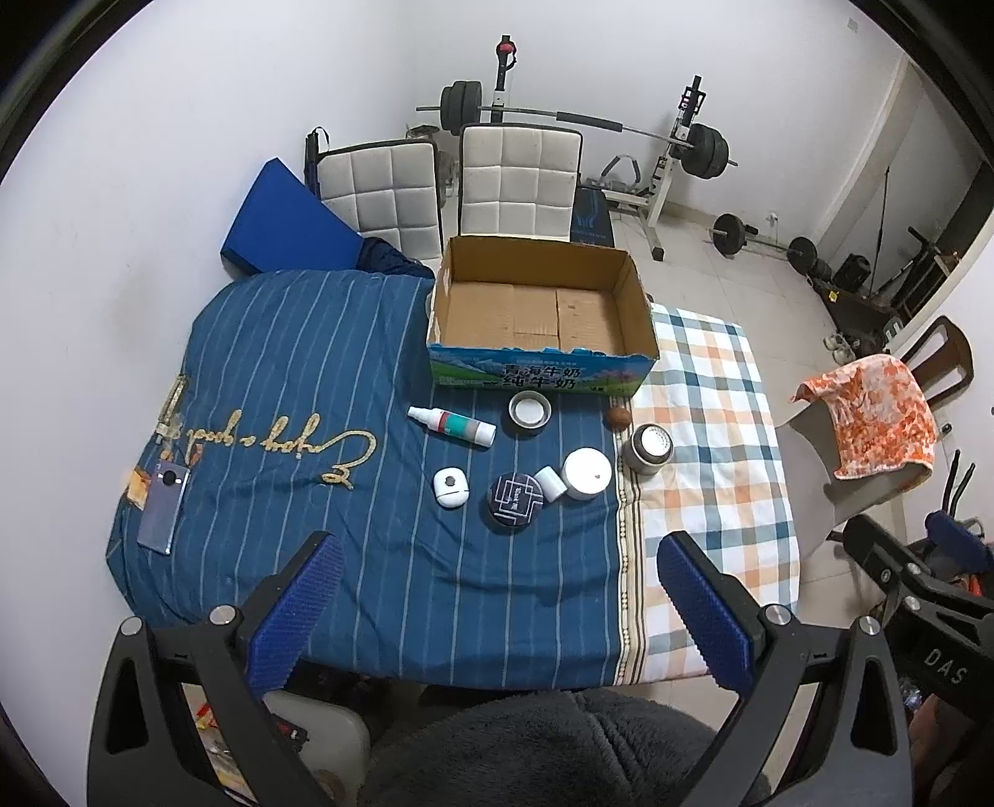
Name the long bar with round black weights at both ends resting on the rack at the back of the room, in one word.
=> Barbell
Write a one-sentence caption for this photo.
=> A gripper reaches toward a cloth-covered table holding an open carton and several small containers, with weightlifting equipment in the background.
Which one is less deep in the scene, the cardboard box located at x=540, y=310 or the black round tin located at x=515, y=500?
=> the black round tin
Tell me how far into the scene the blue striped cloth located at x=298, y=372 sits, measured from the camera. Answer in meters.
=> 0.578 metres
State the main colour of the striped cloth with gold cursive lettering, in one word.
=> Blue
